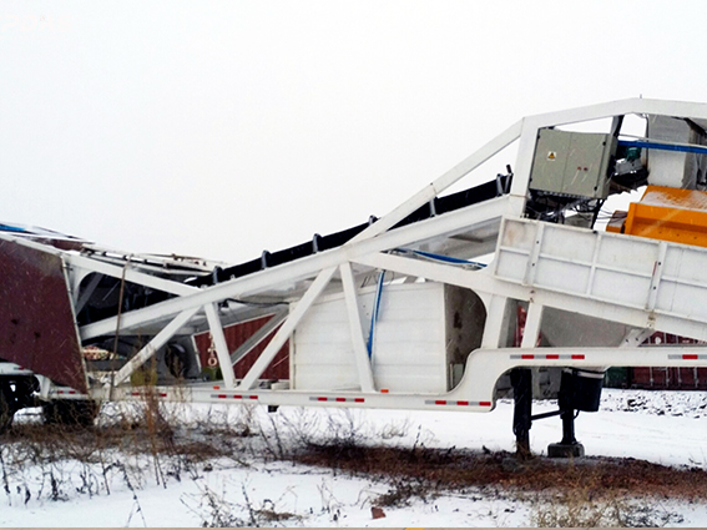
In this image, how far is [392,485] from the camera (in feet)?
24.3

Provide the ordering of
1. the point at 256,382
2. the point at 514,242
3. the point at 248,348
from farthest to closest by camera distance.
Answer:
the point at 248,348 → the point at 256,382 → the point at 514,242

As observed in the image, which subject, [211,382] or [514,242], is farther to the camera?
[211,382]

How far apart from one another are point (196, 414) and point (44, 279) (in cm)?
265

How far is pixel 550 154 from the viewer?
7708 mm

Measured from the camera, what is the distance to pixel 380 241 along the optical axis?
8481mm

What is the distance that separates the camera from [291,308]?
958cm

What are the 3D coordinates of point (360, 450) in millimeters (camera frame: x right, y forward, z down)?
(86, 9476, 2117)

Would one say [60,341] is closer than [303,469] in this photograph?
No

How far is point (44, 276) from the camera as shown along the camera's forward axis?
10530mm

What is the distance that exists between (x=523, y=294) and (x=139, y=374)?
433cm

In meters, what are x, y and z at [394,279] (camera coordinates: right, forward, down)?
(0.46, 9.38, 0.17)

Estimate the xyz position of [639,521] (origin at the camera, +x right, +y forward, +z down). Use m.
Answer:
(2.10, 6.07, 1.89)

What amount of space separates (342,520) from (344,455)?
3.05 m

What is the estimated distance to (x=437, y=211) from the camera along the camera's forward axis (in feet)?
28.4

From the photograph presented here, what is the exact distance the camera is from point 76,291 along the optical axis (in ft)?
34.4

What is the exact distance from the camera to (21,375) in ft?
36.3

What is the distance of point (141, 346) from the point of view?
34.3 ft

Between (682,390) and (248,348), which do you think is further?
(682,390)

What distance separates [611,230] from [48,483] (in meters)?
5.70

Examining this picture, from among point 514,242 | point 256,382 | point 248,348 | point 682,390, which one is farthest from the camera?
point 682,390

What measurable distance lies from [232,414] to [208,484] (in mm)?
6524

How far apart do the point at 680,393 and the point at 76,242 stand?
13.2 m
